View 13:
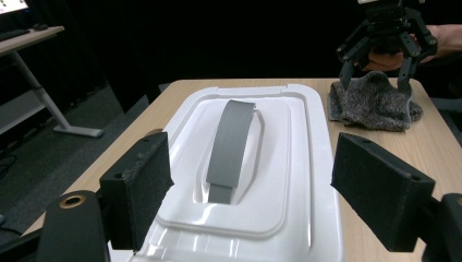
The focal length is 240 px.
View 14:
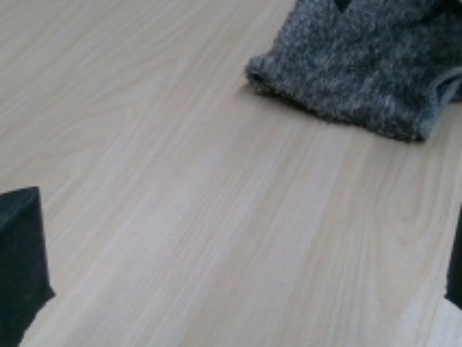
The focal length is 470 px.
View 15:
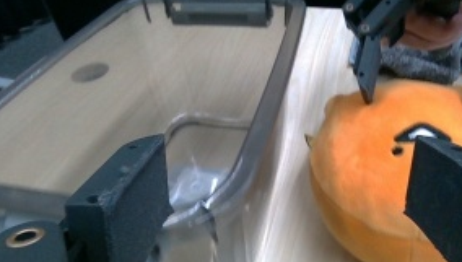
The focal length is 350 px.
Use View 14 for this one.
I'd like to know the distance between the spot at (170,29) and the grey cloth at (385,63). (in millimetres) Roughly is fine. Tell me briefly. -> I'd say 166 millimetres.
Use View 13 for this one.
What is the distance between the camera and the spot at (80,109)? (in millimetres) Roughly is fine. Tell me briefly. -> About 2181 millimetres.
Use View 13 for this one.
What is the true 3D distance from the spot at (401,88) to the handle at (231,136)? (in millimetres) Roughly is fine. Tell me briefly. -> They're about 254 millimetres apart.
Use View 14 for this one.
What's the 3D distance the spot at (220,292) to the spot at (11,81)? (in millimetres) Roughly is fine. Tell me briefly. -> About 215 millimetres, straight-line.
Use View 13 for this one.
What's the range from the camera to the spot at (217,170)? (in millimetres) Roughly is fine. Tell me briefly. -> 176 millimetres or so.
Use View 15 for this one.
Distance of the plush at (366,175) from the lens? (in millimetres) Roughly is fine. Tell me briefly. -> I'd say 190 millimetres.
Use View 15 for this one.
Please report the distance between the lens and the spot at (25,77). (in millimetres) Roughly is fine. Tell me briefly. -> Approximately 231 millimetres.
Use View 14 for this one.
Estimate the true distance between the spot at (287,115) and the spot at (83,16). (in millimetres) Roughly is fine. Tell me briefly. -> Approximately 211 millimetres.
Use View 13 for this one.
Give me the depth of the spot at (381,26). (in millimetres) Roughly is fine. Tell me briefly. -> 340 millimetres or so.
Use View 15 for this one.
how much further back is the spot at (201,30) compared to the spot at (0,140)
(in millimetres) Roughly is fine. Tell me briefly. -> The gap is 121 millimetres.
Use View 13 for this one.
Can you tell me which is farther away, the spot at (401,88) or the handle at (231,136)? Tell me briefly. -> My answer is the spot at (401,88).
